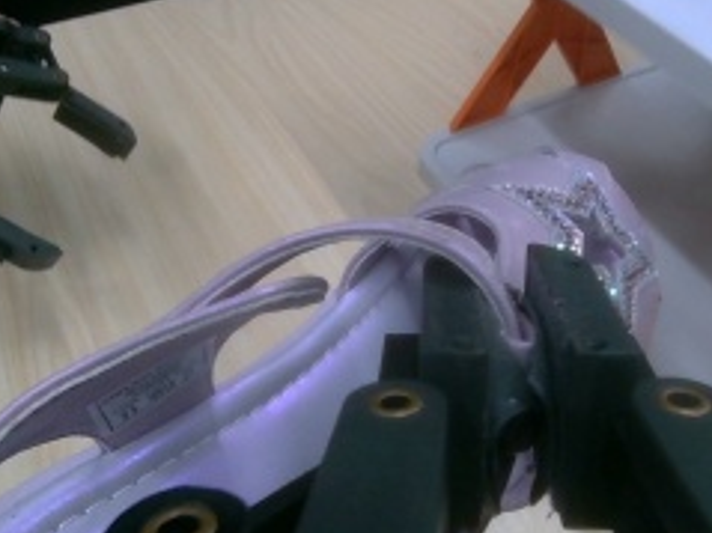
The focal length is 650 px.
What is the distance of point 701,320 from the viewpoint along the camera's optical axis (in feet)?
1.025

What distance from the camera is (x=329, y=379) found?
0.153 metres

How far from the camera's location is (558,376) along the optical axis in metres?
0.079

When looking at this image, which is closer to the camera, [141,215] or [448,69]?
[141,215]

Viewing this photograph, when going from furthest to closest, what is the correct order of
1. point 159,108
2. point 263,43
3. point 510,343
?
point 263,43, point 159,108, point 510,343

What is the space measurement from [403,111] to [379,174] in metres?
0.062

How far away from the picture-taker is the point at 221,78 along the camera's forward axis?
0.461 metres

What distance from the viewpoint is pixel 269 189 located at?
39.2cm

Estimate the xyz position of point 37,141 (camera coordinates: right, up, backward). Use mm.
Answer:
(-195, 78, -427)

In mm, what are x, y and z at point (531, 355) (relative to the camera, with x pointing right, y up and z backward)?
(25, -13, -89)

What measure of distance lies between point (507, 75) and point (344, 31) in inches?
6.11

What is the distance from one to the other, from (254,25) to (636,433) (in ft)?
1.614

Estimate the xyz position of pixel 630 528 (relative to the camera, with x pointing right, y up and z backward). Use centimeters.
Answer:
(3.1, -2.9, -7.0)

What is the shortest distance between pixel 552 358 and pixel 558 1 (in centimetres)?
34.5

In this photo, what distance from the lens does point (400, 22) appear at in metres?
0.500

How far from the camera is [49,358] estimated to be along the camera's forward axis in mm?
327

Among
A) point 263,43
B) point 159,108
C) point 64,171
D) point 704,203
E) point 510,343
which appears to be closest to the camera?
point 510,343

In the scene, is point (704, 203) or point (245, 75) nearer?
point (704, 203)

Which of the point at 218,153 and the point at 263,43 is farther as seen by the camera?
the point at 263,43

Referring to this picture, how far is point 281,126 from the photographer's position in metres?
0.427

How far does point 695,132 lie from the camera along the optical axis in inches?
15.74

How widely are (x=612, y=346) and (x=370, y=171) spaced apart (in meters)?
0.329

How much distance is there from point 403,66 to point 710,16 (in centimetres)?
28.4
